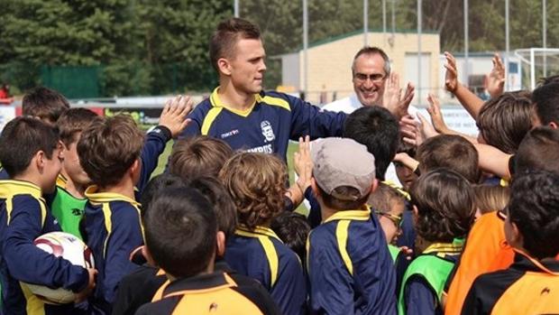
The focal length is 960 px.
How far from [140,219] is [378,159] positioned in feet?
4.79

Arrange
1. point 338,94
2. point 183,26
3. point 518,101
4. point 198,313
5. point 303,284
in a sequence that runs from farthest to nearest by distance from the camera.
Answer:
point 183,26 → point 338,94 → point 518,101 → point 303,284 → point 198,313

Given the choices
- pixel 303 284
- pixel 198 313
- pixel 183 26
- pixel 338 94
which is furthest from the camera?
pixel 183 26

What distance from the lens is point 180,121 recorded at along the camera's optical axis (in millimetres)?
5742

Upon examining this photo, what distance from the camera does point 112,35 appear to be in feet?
204

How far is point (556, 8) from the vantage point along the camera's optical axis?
39.5 metres

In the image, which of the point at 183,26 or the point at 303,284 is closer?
the point at 303,284

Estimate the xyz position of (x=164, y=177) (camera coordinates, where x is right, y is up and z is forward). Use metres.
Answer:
(-0.55, -0.10, 4.60)

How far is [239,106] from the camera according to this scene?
632 centimetres

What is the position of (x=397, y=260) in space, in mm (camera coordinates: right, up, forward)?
(623, -544, 5062)

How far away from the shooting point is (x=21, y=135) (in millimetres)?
5152

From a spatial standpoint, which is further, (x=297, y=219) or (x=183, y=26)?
(x=183, y=26)

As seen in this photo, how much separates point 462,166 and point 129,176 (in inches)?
71.1

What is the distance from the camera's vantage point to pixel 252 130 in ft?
20.5

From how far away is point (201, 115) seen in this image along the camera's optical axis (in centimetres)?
627

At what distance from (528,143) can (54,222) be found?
2.48 m

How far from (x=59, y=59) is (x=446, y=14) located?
2932cm

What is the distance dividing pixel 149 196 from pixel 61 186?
166 cm

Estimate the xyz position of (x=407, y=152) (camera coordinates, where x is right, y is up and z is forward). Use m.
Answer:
(0.86, 0.03, 6.40)

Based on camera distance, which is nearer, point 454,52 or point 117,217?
point 117,217

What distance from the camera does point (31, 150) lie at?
5.12 metres

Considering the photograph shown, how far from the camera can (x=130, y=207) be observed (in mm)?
4828

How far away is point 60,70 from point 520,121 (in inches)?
1762
